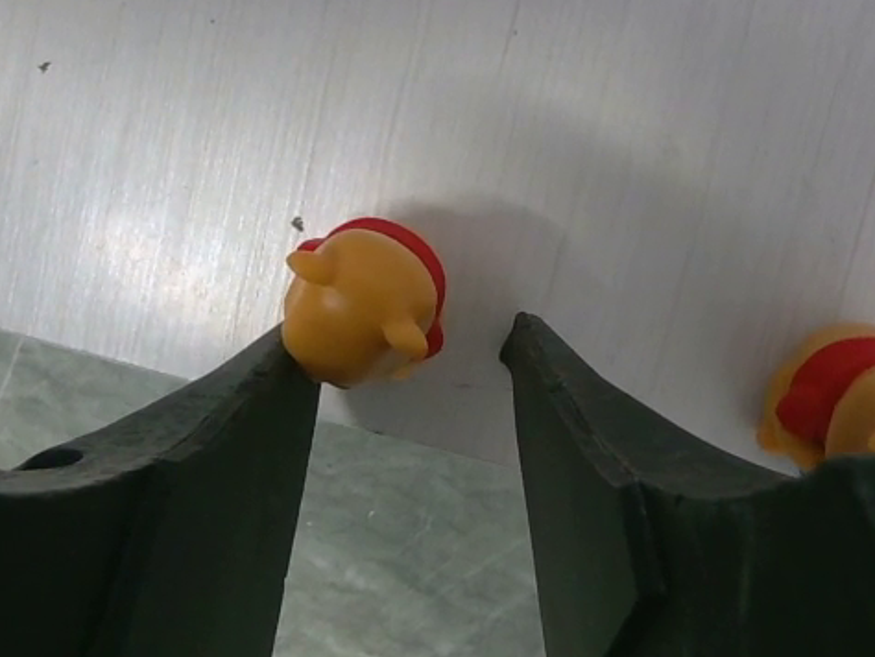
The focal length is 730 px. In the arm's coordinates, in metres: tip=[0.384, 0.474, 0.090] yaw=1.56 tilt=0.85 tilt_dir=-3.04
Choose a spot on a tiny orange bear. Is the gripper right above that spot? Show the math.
Tiny orange bear: pixel (857, 392)
Where the gripper would land: (412, 331)
Offset right in the image ≈ 0.076 m
Offset up in the image ≈ -0.004 m
Image right, in the arm's axes = (cos(yaw), sin(yaw)) = (cos(1.56), sin(1.56)) = (0.011, 1.000)
Image up, in the arm's axes = (-sin(yaw), cos(yaw)) = (-1.000, 0.011)
Move = offset right · image right + offset up · image up = 0.076 · (0.011, 1.000) + (-0.004) · (-1.000, 0.011) = (0.005, 0.076) m
Goal = tip + move = (0.384, 0.474) + (0.005, 0.076) = (0.389, 0.550) m
Length of the move = √(0.005² + 0.076²) = 0.076 m
Lined up (within 0.02 m)? 0.076 ≥ 0.02, so no
